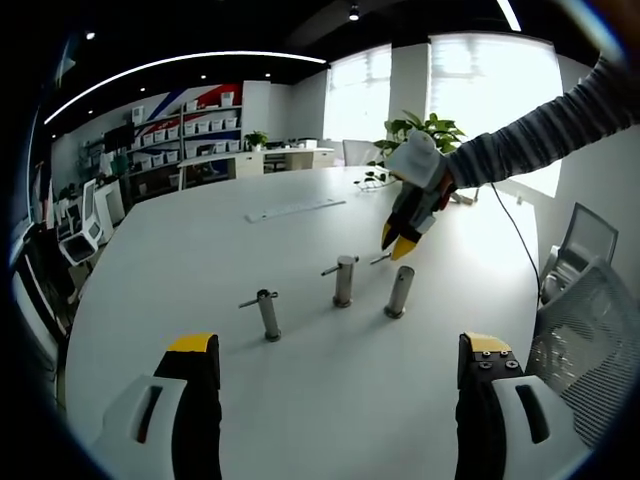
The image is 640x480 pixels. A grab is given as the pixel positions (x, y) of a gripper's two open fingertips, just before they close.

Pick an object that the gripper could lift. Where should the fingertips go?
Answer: [[391, 282], [408, 300]]

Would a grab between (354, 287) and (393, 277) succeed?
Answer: No

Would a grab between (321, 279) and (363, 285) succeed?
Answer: Yes

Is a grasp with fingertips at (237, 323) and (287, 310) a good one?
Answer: Yes

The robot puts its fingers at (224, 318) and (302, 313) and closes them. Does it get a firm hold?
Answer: Yes

